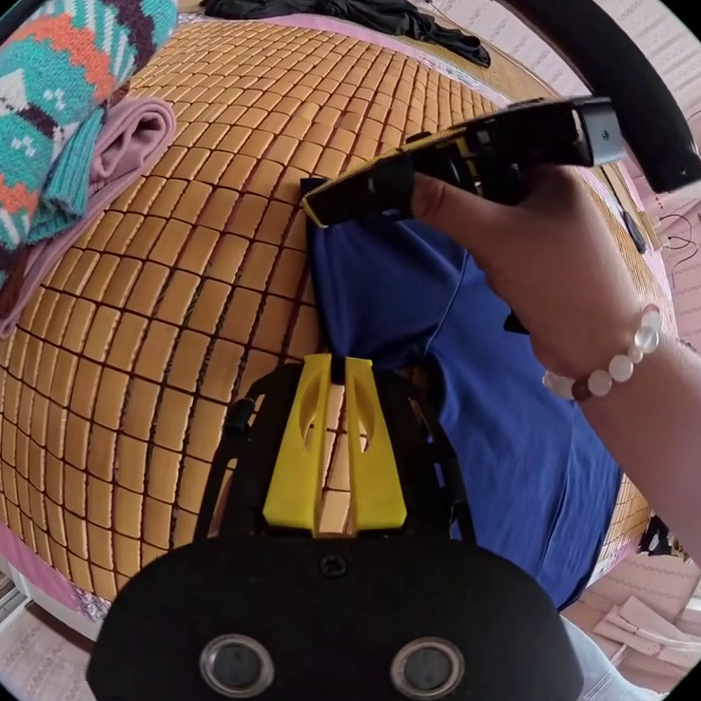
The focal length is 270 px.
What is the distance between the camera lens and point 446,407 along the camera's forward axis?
0.746 ft

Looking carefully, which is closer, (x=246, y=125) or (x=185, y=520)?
(x=185, y=520)

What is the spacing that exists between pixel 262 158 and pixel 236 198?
5.9 centimetres

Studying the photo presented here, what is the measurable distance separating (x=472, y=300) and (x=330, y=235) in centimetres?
15.7

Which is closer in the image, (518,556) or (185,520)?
(185,520)

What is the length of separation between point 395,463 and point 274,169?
10.93 inches

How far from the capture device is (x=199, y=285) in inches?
7.67

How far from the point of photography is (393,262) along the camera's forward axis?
23.7 cm

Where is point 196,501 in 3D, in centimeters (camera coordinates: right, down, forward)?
(-11.9, 11.7, 16.7)

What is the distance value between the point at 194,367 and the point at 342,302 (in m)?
0.129

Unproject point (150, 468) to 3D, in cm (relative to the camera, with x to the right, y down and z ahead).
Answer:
(-15.4, 9.1, 16.0)

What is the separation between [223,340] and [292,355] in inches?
2.20

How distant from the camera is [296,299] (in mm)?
215

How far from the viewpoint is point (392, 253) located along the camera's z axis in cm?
23.8

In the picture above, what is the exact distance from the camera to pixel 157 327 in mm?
178

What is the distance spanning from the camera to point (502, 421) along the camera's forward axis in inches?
10.00

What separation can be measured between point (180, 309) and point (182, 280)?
2.6 centimetres

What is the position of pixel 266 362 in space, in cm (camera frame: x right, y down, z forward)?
(-6.4, 0.9, 19.9)

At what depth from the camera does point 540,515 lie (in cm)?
25.7

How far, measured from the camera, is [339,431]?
201mm
